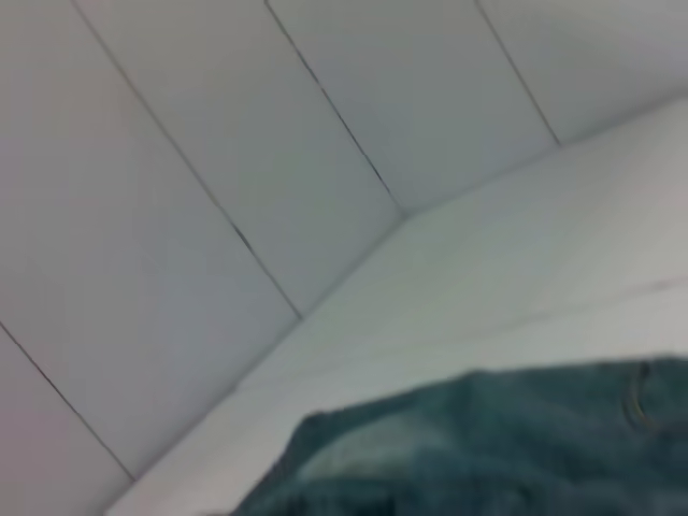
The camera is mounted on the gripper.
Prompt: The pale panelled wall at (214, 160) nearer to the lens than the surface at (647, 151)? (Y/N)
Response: N

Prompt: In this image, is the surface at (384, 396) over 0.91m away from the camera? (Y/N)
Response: N

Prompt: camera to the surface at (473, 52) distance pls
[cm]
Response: approximately 112.6cm

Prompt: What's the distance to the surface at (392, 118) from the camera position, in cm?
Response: approximately 128.4cm

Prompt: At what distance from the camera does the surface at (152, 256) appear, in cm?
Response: approximately 103.5cm

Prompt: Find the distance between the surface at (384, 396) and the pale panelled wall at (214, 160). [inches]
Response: approximately 25.7in

